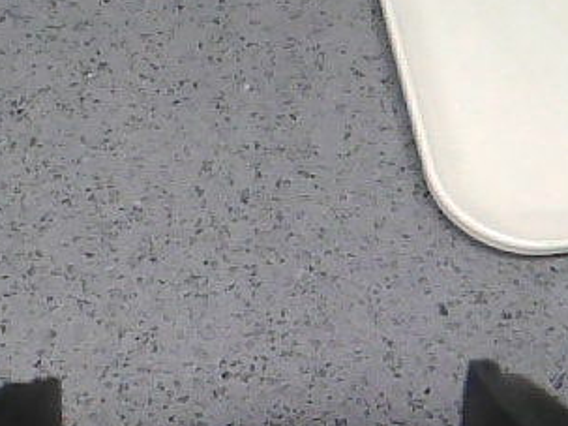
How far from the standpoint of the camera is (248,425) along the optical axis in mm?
274

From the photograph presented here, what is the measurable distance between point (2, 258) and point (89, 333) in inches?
1.52

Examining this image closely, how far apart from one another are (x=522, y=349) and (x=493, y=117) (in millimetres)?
88

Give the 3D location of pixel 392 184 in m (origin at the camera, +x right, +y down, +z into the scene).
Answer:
(0.037, -0.010, 0.319)

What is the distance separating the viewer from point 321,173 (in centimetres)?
31.9

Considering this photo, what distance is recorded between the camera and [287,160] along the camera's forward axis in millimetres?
320

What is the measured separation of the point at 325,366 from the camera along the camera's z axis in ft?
0.936

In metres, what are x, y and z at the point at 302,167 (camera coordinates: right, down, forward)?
(0.006, -0.016, 0.319)

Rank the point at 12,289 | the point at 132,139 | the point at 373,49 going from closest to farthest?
the point at 12,289 → the point at 132,139 → the point at 373,49

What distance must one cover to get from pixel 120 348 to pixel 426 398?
95 mm

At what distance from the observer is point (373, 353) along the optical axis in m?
0.289

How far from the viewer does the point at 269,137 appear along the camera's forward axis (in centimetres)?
32.4

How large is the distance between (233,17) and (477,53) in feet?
0.302

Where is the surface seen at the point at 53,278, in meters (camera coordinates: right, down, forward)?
(-0.073, 0.021, 0.291)

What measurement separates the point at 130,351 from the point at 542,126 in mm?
166

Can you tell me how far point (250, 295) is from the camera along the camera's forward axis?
11.59 inches

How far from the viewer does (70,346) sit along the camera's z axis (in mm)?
281

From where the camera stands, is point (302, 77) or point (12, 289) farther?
point (302, 77)

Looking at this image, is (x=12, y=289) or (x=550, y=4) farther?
(x=550, y=4)

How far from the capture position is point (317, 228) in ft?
1.011

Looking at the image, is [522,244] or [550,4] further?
[550,4]

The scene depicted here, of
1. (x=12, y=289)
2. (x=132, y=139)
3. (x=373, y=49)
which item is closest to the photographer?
(x=12, y=289)

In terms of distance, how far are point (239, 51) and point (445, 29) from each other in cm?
7.9
